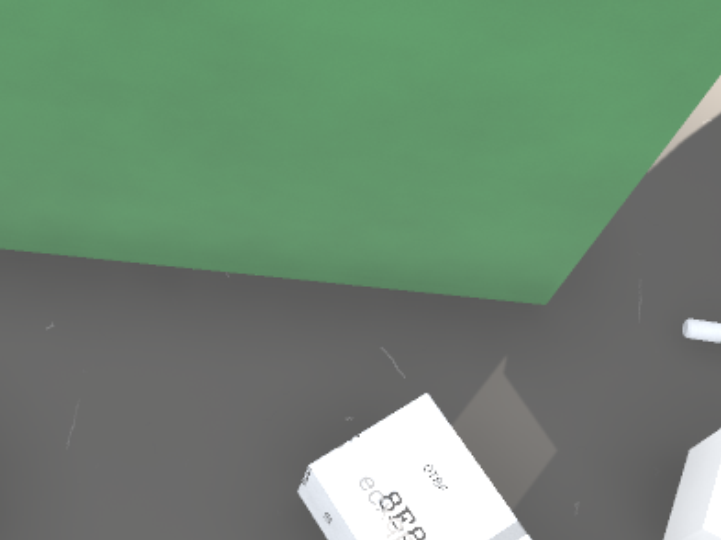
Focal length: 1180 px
Q1. Work out how far pixel <386, 245> is from the camera's viewpoint. Answer in centimetres. Leave out the unit.
A1. 42

Q2. For pixel <59, 136> and pixel <285, 461>, which is farther from the camera?
A2. pixel <285, 461>

Q3. Pixel <540, 278> is how far from the camera? Answer in centimetres. Leave out the unit.
A3. 44

Q4. Estimate the camera's range to pixel <422, 436>. Answer in centimetres. Leave out the unit.
A4. 39

Q5. Say how far pixel <10, 405> is from pixel <422, 436>. Answer in centimetres. Leave out the unit.
A5. 15

Q6. Is it pixel <230, 74> or pixel <10, 405> that's closer to the camera?
A6. pixel <230, 74>

Q7. How far is it from pixel <386, 245> over to pixel <59, 136>? Answer in centimetres. Leave out the unit.
A7. 12

